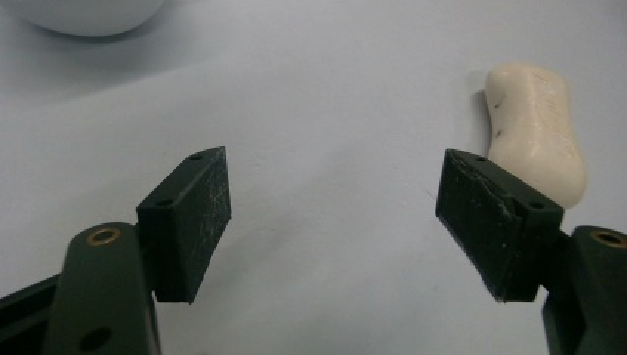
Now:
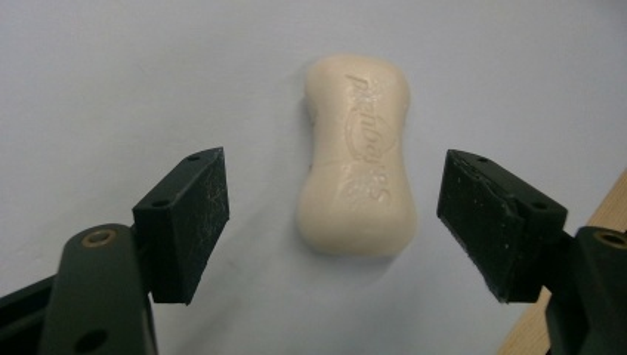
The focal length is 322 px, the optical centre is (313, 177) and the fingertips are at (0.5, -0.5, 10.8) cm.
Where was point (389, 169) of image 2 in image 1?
[570, 139]
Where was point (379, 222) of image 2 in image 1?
[569, 171]
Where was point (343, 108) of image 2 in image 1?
[533, 93]
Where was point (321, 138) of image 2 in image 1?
[512, 112]
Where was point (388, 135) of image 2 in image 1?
[566, 117]
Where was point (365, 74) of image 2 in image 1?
[545, 76]
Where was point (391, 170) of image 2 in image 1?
[571, 140]
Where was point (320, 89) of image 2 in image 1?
[509, 80]
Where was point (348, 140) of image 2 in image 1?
[539, 114]
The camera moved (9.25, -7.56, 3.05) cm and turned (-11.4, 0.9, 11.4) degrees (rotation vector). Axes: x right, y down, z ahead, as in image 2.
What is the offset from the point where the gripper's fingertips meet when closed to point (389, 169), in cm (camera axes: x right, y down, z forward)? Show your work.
In image 1: (570, 139)
Lens distortion: small
Without the rotation = (570, 139) rotated by (11.4, -0.9, -11.4) degrees = (558, 20)
Shift in x = 558 - 389 = 169 px
Pixels from centre = 558 - 313 = 245 px
Depth = (focal length · move right - pixels from centre · move ahead) / shift = (322 · 9.25 - 245 · 3.05) / 169 = (2978.5 - 747.25) / 169 = 2231.25 / 169 = 13.2 cm
Right of the camera = (x - centre x) · depth / focal length = (389 - 313) · 13.2 / 322 = 3.1 cm
Down from the camera = (y - centre y) · depth / focal length = (169 - 177) · 13.2 / 322 = -0.3 cm
Offset = (right, down, depth) - fingertips = (3.1, -0.3, 13.2) - (0.5, -0.5, 10.8) = (2.6, 0.2, 2.4) cm
Between the fingers? no
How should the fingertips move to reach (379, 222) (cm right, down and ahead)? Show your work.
In image 1: (569, 171)
Lens distortion: small
Without the rotation = (569, 171) rotated by (11.4, -0.9, -11.4) degrees = (558, 55)
Shift in x = 558 - 379 = 179 px
Pixels from centre = 558 - 313 = 245 px
Depth = (focal length · move right - pixels from centre · move ahead) / shift = (322 · 9.25 - 245 · 3.05) / 179 = (2978.5 - 747.25) / 179 = 2231.25 / 179 = 12.5 cm
Right of the camera = (x - centre x) · depth / focal length = (379 - 313) · 12.5 / 322 = 2.6 cm
Down from the camera = (y - centre y) · depth / focal length = (222 - 177) · 12.5 / 322 = 1.7 cm
Offset = (right, down, depth) - fingertips = (2.6, 1.7, 12.5) - (0.5, -0.5, 10.8) = (2.1, 2.2, 1.7) cm
Between the fingers? no
